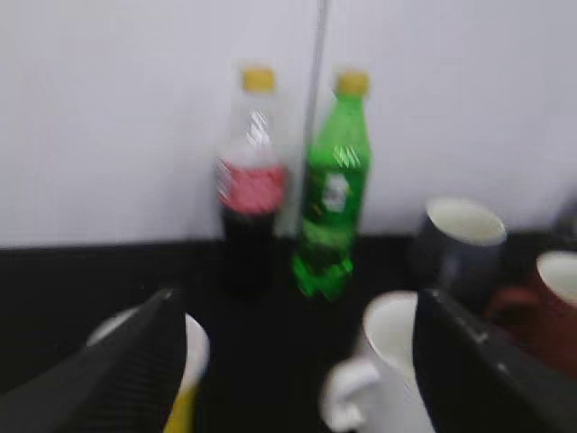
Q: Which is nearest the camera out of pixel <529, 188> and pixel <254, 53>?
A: pixel <254, 53>
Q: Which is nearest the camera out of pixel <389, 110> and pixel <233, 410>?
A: pixel <233, 410>
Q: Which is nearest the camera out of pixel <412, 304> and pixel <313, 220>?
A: pixel <412, 304>
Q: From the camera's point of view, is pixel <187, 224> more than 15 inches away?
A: yes
